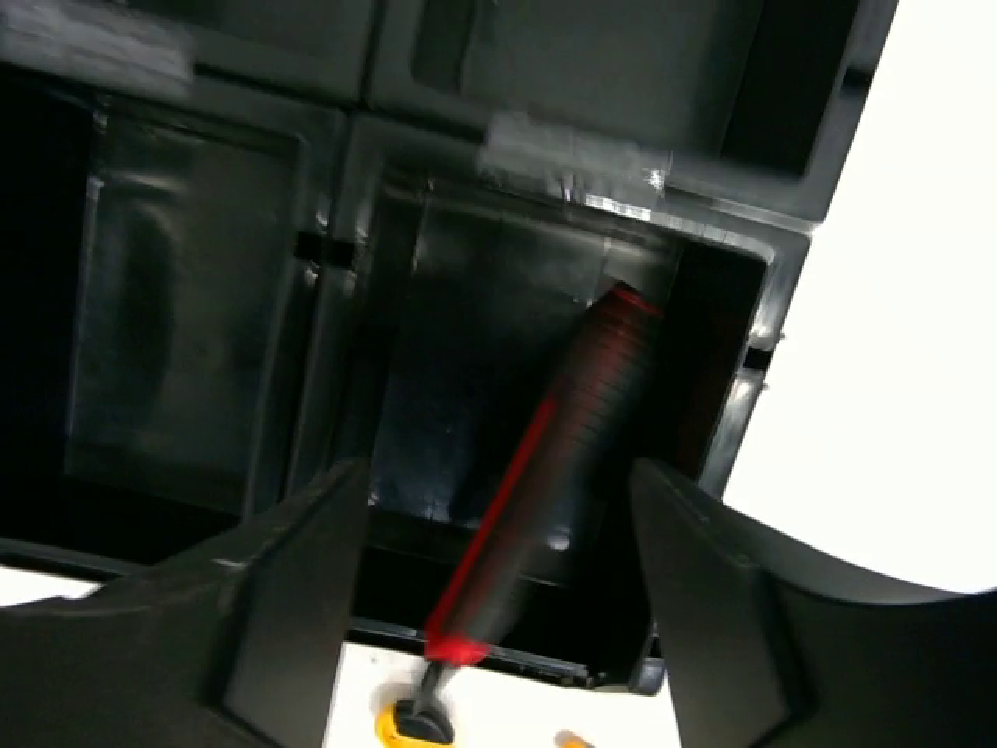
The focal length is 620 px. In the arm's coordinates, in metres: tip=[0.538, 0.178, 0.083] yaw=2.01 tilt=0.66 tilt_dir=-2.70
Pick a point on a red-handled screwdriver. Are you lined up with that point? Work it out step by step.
Red-handled screwdriver: pixel (561, 452)
Where the gripper would land, going straight down: (501, 395)
Offset right in the image ≈ 0.019 m
Offset up in the image ≈ -0.008 m
Image right, in the arm's axes = (cos(yaw), sin(yaw)) = (cos(2.01), sin(2.01)) = (-0.425, 0.905)
Image up, in the arm's axes = (-sin(yaw), cos(yaw)) = (-0.905, -0.425)
Move = offset right × image right + offset up × image up = 0.019 × (-0.425, 0.905) + (-0.008) × (-0.905, -0.425) = (-0.001, 0.021) m
Goal = tip + move = (0.538, 0.178) + (-0.001, 0.021) = (0.537, 0.199) m
Length of the move = √((-0.001)² + 0.021²) = 0.021 m
Lined up (within 0.02 m)? 0.021 ≥ 0.02, so no
